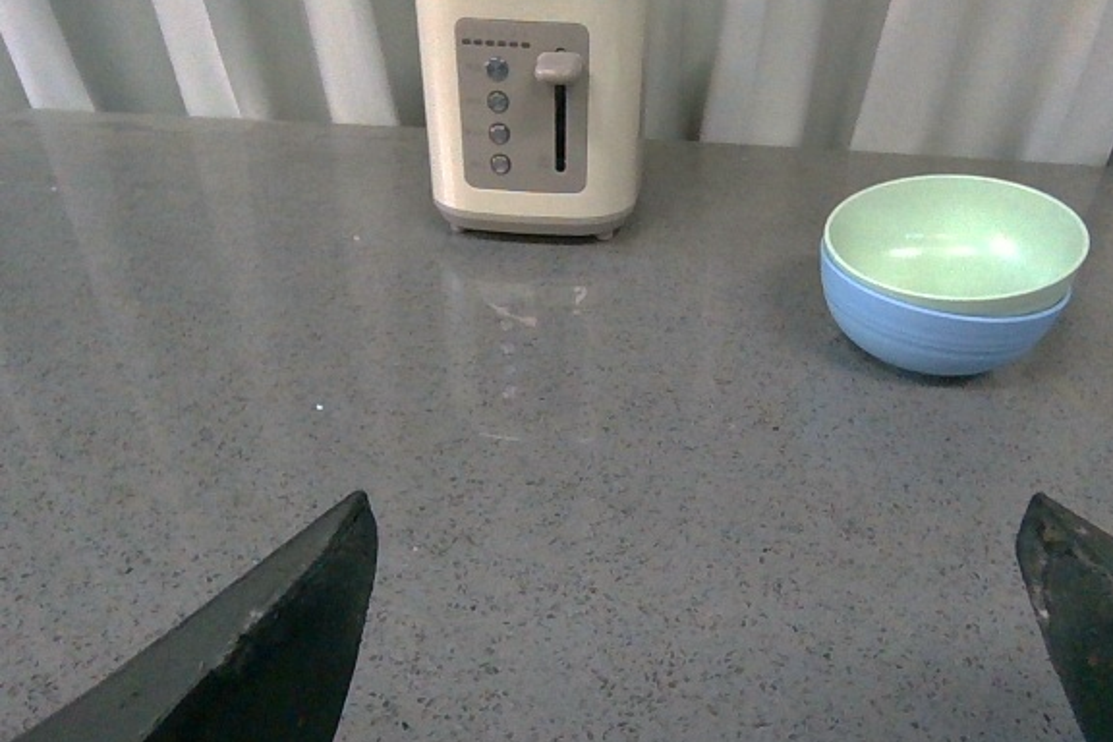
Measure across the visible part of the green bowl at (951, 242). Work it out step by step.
True size: about 13.1 cm
Opposite edges: (826, 227), (1083, 259)
Size in pixels = sqrt((1083 - 826)^2 + (259 - 227)^2) = 259 px
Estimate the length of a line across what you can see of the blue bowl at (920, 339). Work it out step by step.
True size: about 10.9 cm
Opposite edges: (825, 299), (1037, 340)
Size in pixels = sqrt((1037 - 825)^2 + (340 - 299)^2) = 216 px
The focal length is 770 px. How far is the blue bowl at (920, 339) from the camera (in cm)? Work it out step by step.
Distance from the camera = focal length * true size / size in pixels = 770 * 10.9 / 216 = 38.9 cm
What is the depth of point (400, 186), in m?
0.656
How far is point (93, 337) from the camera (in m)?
0.434
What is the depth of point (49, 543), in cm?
30.3
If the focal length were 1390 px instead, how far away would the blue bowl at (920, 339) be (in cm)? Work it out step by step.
Distance from the camera = focal length * true size / size in pixels = 1390 * 10.9 / 216 = 70.1 cm
